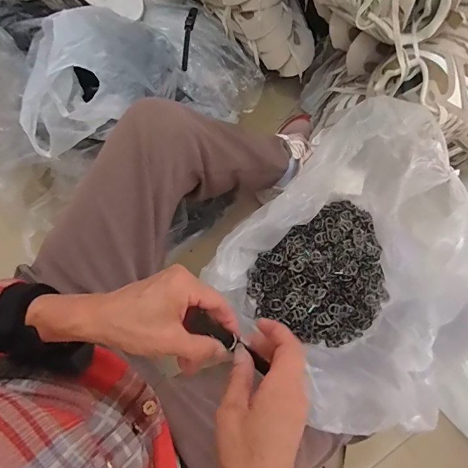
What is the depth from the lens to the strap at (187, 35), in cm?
73.2
